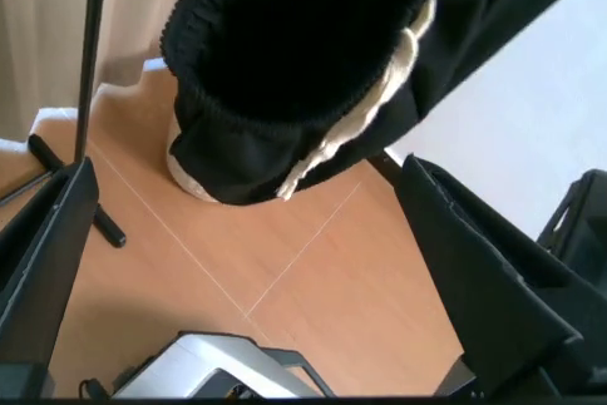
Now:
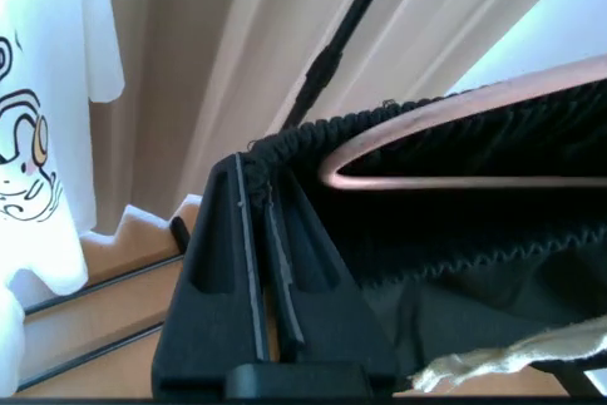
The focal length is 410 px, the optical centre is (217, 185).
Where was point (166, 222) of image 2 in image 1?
[22, 144]
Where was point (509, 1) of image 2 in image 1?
out of view
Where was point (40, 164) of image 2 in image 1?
out of view
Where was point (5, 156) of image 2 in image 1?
out of view
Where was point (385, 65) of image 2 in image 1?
out of view
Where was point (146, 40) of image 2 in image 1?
out of view
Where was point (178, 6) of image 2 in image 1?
out of view
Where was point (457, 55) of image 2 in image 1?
out of view
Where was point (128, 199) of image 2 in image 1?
out of view
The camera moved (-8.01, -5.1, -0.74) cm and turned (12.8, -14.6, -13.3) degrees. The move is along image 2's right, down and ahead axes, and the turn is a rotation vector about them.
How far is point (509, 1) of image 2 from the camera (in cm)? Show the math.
In image 1: out of view, so can't triangulate
Depth by eye ≈ 99.0 cm
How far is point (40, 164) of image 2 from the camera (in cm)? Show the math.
In image 1: out of view, so can't triangulate
Depth by eye ≈ 45.8 cm
